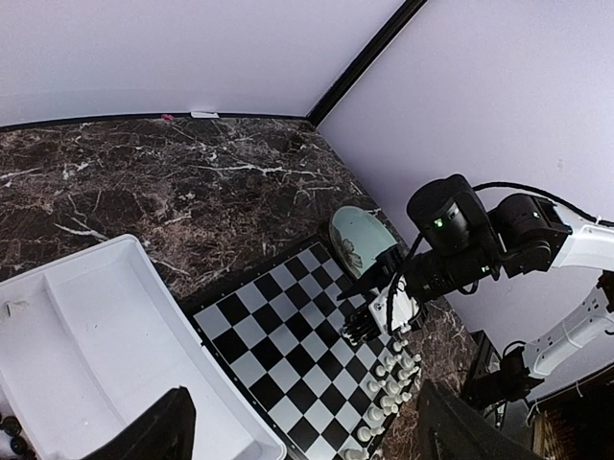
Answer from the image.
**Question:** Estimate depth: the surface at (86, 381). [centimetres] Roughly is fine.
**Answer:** 23 centimetres.

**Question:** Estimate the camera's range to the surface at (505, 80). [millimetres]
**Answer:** 578 millimetres.

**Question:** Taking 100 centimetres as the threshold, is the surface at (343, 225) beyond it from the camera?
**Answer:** No.

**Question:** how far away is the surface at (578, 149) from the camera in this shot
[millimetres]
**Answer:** 510 millimetres.

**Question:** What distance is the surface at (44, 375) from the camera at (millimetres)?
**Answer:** 210 millimetres.

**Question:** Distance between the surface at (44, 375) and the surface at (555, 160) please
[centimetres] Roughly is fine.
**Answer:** 89 centimetres.

